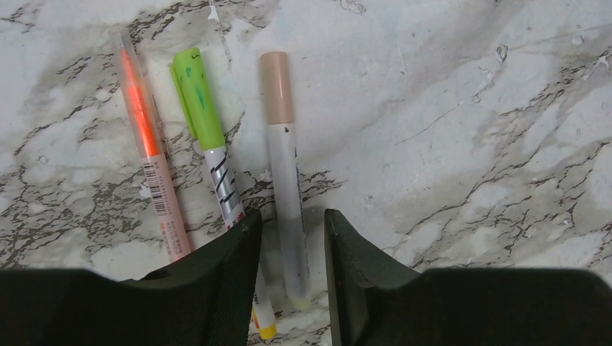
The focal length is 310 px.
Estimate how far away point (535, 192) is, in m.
0.172
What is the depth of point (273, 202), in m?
0.154
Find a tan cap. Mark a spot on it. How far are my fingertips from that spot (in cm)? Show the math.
Where the fingertips would meet: pixel (293, 215), depth ~ 14.9 cm
Tan cap: pixel (273, 60), depth ~ 13.5 cm
Forward = object depth - fingertip depth = 13.5 - 14.9 = -1.4 cm
Right of the fingertips ~ -0.8 cm
Down from the fingertips ~ -6.9 cm
Straight-line distance = sqrt(forward**2 + right**2 + down**2) = sqrt((-1.4)**2 + (-0.8)**2 + (-6.9)**2) = 7.1 cm
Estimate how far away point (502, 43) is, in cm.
15.3
